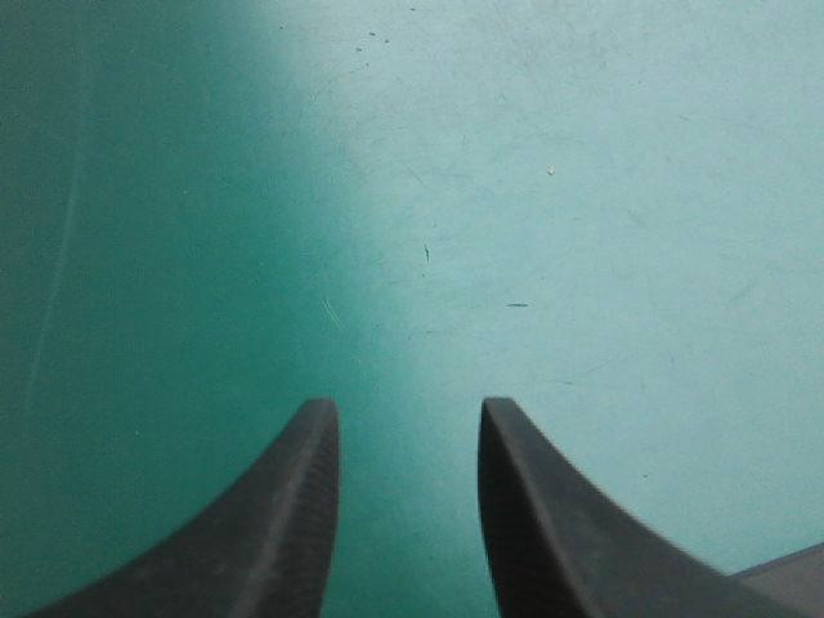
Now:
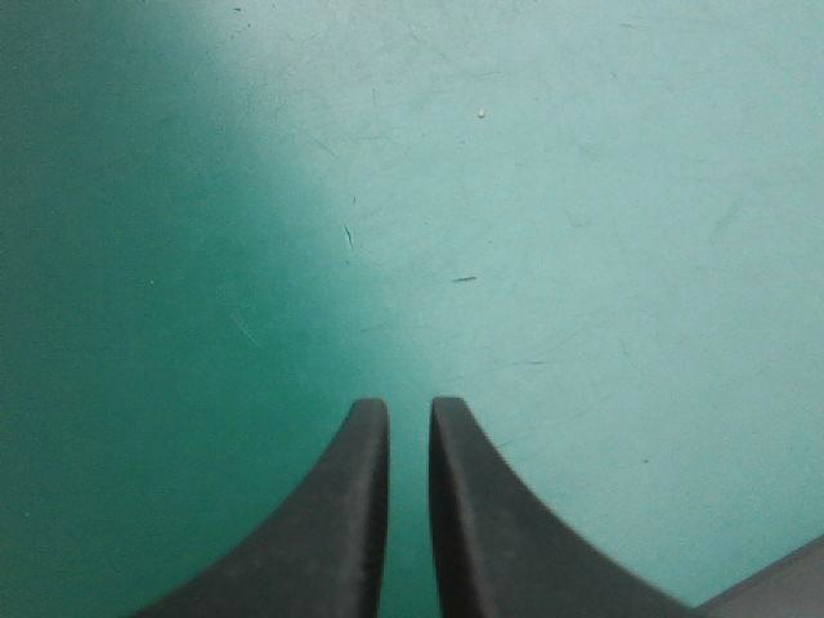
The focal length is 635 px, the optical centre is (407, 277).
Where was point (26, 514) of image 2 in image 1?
[132, 434]
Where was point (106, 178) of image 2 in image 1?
[231, 172]
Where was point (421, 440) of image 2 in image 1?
[464, 429]
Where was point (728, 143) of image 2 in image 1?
[754, 230]
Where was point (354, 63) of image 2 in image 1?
[451, 112]
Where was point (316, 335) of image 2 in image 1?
[388, 330]
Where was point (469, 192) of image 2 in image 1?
[532, 234]
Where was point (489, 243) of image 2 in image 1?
[543, 279]
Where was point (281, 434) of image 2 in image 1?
[350, 405]
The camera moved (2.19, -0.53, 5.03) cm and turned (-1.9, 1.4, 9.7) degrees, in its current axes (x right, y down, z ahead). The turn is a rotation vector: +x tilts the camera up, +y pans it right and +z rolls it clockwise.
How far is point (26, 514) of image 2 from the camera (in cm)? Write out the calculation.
In image 1: (132, 434)
Lens distortion: small
Without the rotation = (132, 434) rotated by (1.9, -1.4, -9.7) degrees = (145, 459)
Parallax in x = 145 - 26 = 119 px
Pixels from centre = 145 - 407 = -262 px
Depth = (focal length * move right - pixels from centre * move ahead) / parallax = (635 * 2.19 - (-262) * 5.03) / 119 = (1390.65 - (-1317.86)) / 119 = 2708.51 / 119 = 22.8 cm
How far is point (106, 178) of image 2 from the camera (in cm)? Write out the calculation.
In image 1: (231, 172)
Lens distortion: small
Without the rotation = (231, 172) rotated by (1.9, -1.4, -9.7) degrees = (196, 182)
Parallax in x = 196 - 106 = 90 px
Pixels from centre = 196 - 407 = -211 px
Depth = (focal length * move right - pixels from centre * move ahead) / parallax = (635 * 2.19 - (-211) * 5.03) / 90 = (1390.65 - (-1061.33)) / 90 = 2451.98 / 90 = 27.2 cm
